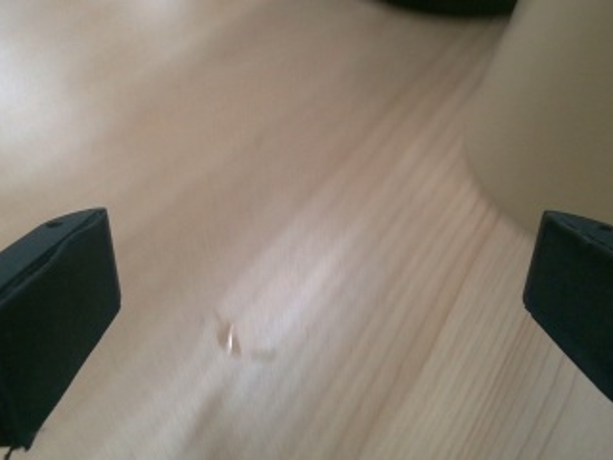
If I'm looking through this camera, how far away is the spot at pixel (376,184)? Report lengths in inches. Just the number.

7.8

Depth to the spot at pixel (282,271), please. Report lengths in inches. Just the number.

6.7

Judging from the image, how far is the spot at pixel (345,68) from the spot at pixel (282,271)? Report lengths in inches. Just the number.

5.6

Has the spot at pixel (156,37) got more than 22 inches of space between it and the camera? Answer yes or no.

no

how much deeper in the frame is the spot at pixel (345,68) than the spot at pixel (479,439)
Report lengths in inches. Just the number.

4.3

Depth reading at the spot at pixel (420,376)? Report lengths in inches. Just the number.

5.9

Give me the depth of the spot at pixel (272,161). Report lengths in inches. Just the number.

8.0

